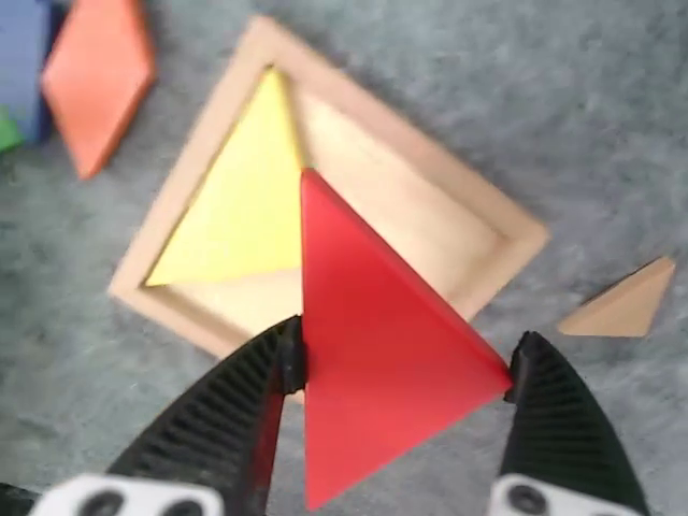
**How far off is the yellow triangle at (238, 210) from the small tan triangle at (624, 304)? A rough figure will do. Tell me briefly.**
I'd say 15 cm.

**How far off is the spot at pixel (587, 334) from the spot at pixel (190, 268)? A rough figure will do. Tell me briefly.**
I'd say 16 cm.

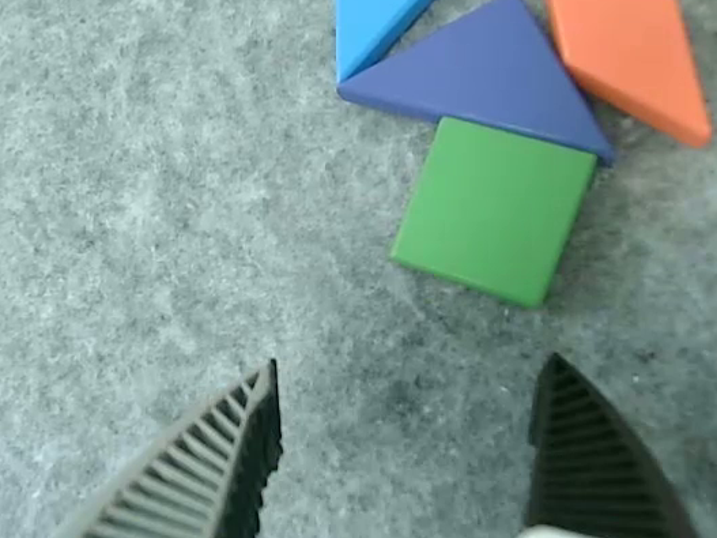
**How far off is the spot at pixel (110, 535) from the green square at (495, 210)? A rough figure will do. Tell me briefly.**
I'd say 9 cm.

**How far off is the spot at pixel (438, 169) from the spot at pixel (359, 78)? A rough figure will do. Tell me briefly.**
I'd say 3 cm.

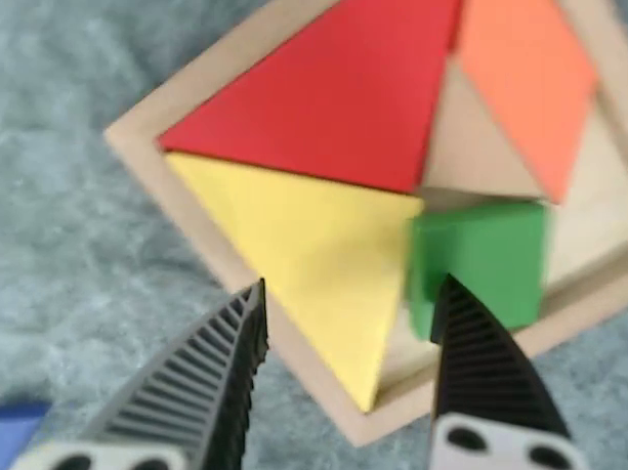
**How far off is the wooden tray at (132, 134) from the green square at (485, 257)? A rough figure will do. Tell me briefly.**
I'd say 9 cm.

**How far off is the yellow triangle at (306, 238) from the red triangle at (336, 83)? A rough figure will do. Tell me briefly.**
I'd say 4 cm.

